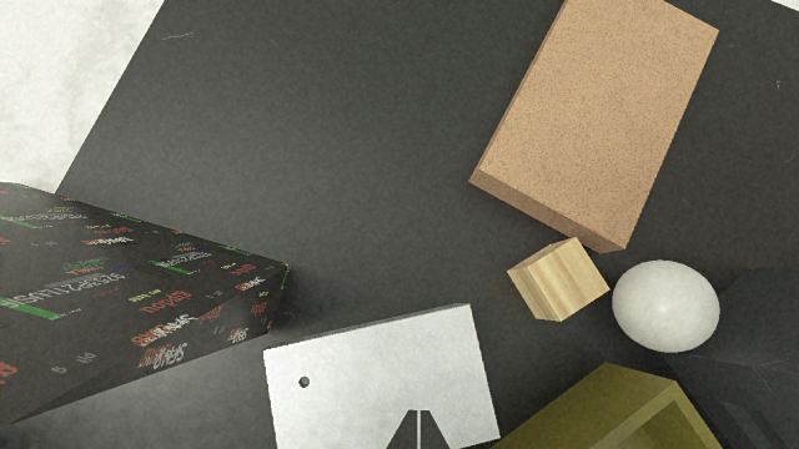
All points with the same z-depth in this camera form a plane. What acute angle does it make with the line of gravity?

79 degrees

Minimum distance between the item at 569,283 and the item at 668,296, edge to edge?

0.9cm

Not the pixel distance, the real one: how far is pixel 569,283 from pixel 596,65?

12.0cm

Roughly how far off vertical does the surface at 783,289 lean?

0 degrees

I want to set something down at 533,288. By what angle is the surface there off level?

89 degrees

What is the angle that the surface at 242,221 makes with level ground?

0 degrees

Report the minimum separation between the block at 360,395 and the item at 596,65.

6.3cm

